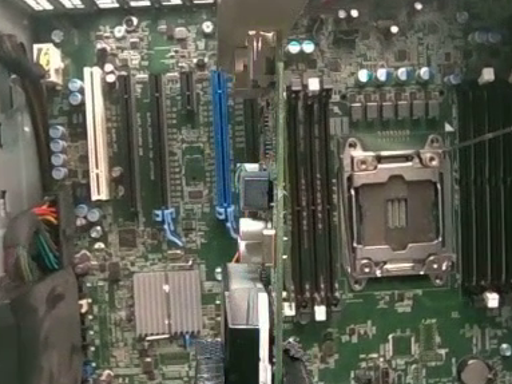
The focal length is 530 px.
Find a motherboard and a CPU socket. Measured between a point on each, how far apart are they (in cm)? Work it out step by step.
Motherboard: at (393, 167), depth ≈ 35.1 cm
CPU socket: at (396, 198), depth ≈ 35.5 cm
Offset across the image ≈ 2.1 cm
Depth offset = 35.5 - 35.1 = 0.4 cm
Total distance = sqrt(offset across the image^2 + depth offset^2) = sqrt(2.1^2 + 0.4^2) = 2.1 cm
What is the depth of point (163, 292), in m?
0.35
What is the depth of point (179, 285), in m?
0.35
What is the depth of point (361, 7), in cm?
34.5
